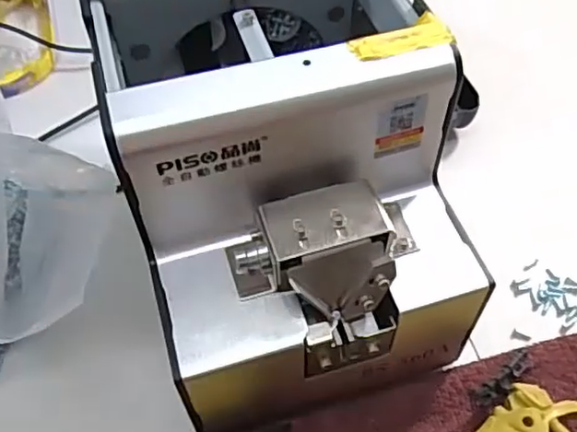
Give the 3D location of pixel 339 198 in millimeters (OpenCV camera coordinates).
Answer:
(20, -7, 234)

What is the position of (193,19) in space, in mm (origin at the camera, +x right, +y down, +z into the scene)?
(-42, -86, 272)

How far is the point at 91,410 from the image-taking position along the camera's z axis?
0.301 metres

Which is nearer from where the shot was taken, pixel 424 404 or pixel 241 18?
pixel 241 18

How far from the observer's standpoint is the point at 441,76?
22.0cm

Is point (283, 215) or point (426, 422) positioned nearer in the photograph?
point (283, 215)

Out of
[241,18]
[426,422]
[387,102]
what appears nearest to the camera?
[387,102]

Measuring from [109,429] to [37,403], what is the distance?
0.036 m

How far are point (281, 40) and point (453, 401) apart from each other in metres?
0.188

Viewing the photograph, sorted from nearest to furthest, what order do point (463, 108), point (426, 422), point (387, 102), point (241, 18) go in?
point (387, 102) → point (241, 18) → point (426, 422) → point (463, 108)

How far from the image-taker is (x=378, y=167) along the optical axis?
26.9 centimetres

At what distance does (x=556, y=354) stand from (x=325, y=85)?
0.601ft

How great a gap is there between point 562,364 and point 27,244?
26.2cm

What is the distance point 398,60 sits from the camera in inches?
8.57

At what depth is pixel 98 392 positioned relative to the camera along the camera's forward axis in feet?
1.000

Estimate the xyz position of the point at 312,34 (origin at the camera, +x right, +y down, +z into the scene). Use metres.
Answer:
(0.011, -0.087, 0.293)

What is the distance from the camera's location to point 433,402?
0.285 metres

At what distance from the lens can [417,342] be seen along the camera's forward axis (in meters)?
0.271

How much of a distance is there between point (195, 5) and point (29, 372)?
192mm

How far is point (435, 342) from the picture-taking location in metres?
0.274

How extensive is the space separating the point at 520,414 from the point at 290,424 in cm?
9.9

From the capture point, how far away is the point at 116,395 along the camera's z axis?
307 millimetres

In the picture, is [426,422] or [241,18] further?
[426,422]
